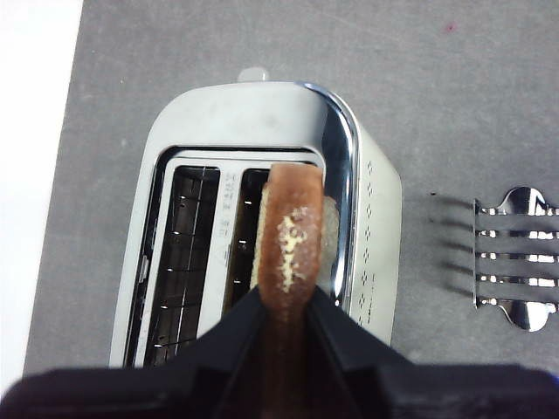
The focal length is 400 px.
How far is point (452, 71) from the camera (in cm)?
37.0
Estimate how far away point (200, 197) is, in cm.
28.7
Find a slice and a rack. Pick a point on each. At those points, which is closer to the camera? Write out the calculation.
Slice: at (289, 236), depth ≈ 10.4 cm
Rack: at (516, 258), depth ≈ 33.1 cm
Comparison: 10.4 < 33.1
Closer to the camera: slice
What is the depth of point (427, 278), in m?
0.359
